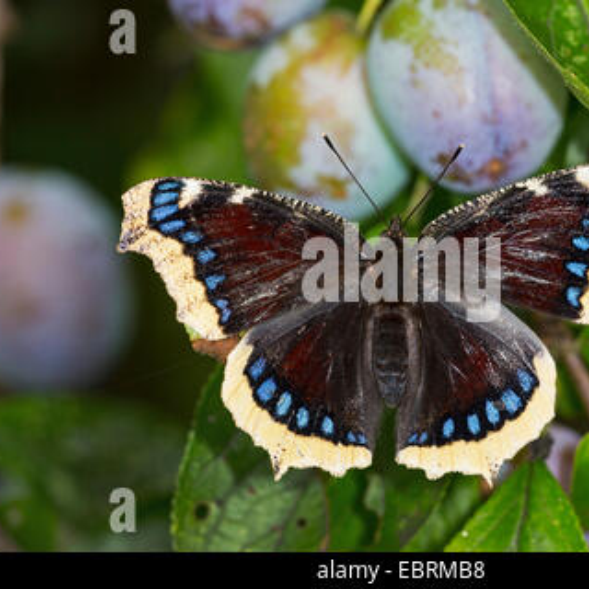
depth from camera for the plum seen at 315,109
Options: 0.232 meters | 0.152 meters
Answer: 0.232 meters
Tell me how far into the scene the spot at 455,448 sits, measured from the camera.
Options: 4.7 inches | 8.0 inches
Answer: 8.0 inches
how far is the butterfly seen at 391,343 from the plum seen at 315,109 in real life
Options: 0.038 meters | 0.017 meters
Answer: 0.038 meters
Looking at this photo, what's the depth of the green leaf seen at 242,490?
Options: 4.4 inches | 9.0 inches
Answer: 9.0 inches
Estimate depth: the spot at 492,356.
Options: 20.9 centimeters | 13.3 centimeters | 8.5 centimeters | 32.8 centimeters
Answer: 20.9 centimeters
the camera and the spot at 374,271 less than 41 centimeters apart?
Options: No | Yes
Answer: Yes
